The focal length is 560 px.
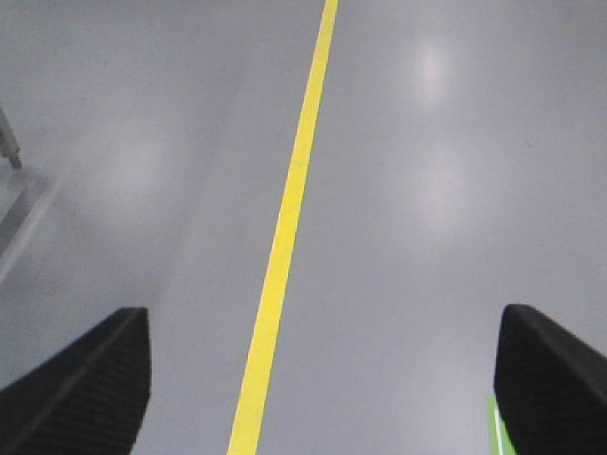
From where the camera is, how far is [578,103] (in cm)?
197.7

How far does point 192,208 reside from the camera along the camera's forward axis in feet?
4.528

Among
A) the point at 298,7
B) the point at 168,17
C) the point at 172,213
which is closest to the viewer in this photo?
the point at 172,213

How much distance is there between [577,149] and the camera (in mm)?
1804

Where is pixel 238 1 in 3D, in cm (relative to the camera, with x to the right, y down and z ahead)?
(-25.9, -90.1, 223.9)

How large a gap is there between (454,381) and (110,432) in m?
1.245

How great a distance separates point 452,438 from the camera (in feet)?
3.691

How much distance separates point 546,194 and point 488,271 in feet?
1.234

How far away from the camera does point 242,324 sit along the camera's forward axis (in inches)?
52.86

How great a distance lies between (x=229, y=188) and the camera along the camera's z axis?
143.2 centimetres

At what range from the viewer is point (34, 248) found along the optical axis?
1.522 meters

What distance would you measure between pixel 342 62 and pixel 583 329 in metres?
1.112

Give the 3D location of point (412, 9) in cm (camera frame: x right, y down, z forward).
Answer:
(43.9, -88.1, 224.6)

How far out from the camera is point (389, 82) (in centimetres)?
204.9

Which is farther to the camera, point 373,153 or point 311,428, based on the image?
point 373,153

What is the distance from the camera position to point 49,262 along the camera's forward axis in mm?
1489

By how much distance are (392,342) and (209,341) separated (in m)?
0.416

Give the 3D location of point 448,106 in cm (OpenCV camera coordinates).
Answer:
(50.9, -42.4, 195.4)

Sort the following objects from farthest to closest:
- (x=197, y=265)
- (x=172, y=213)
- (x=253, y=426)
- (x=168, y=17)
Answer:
(x=168, y=17)
(x=172, y=213)
(x=197, y=265)
(x=253, y=426)

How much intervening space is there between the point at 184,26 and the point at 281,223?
1.244 m

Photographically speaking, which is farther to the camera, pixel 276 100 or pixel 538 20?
pixel 538 20

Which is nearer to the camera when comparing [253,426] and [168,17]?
[253,426]

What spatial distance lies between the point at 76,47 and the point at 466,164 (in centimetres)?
154.3
